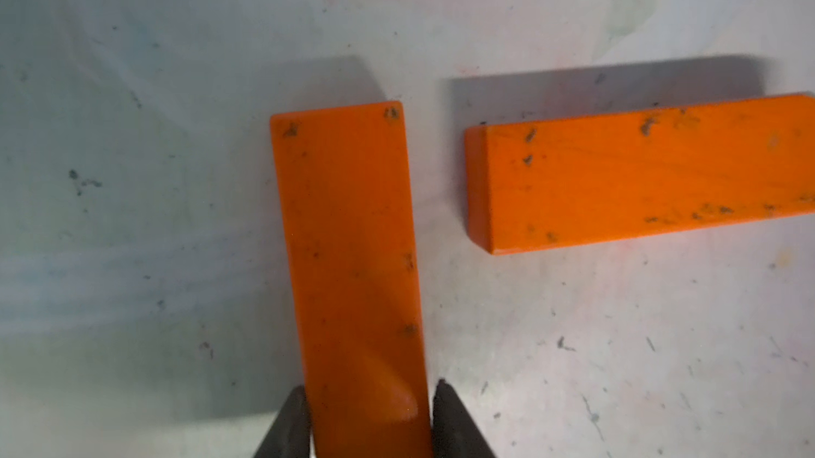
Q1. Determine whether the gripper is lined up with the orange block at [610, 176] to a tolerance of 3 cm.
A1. no

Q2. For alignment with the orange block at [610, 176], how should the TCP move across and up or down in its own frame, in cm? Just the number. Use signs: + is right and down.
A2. (5.5, -5.0)

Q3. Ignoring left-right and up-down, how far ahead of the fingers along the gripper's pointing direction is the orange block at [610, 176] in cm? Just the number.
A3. 1.4

